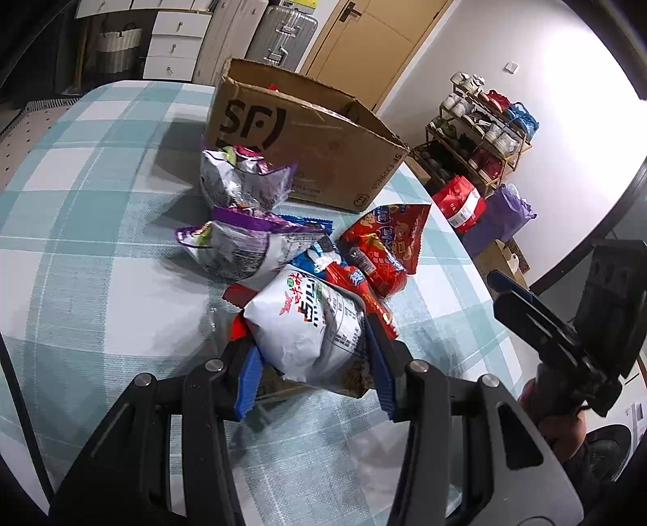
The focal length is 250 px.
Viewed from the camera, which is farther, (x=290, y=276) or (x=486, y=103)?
(x=486, y=103)

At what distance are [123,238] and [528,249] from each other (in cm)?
230.8

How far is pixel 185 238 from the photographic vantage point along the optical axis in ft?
0.566

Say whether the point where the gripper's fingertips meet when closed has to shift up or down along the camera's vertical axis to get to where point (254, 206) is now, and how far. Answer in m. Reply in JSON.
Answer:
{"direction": "up", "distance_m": 0.078}

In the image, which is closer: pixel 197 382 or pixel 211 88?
pixel 197 382

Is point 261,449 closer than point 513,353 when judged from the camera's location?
Yes

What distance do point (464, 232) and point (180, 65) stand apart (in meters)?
2.232

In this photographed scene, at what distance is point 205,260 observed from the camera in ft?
0.617

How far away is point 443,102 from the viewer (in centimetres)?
163.7

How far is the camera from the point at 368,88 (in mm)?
2297

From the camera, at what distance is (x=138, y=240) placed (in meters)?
0.192

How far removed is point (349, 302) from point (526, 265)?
2171 mm

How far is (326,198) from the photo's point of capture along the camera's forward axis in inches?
13.20

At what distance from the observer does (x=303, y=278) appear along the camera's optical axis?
0.115m

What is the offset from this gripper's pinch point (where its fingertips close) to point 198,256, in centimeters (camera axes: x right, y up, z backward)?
(-9.4, 3.4, -5.2)

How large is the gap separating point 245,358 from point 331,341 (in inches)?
1.51

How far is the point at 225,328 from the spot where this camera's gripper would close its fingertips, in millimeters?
99

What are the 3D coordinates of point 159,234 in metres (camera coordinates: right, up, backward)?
(-0.155, 0.020, -0.208)

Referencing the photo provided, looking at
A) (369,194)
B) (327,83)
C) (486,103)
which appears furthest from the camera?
(327,83)

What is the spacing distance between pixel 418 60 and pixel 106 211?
3155 millimetres

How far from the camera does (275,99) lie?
20.7cm

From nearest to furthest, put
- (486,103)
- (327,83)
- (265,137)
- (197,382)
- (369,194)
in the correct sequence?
(197,382)
(265,137)
(369,194)
(486,103)
(327,83)

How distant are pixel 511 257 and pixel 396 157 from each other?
1608 millimetres

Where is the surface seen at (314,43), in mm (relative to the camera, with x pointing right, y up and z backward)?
(-30, 2024, -1737)

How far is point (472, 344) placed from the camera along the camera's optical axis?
328mm

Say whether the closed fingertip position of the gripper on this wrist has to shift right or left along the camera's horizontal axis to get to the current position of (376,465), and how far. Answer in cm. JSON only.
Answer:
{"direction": "right", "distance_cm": 5.4}

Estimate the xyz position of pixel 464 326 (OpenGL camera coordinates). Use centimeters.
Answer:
(24.0, -11.7, -34.4)
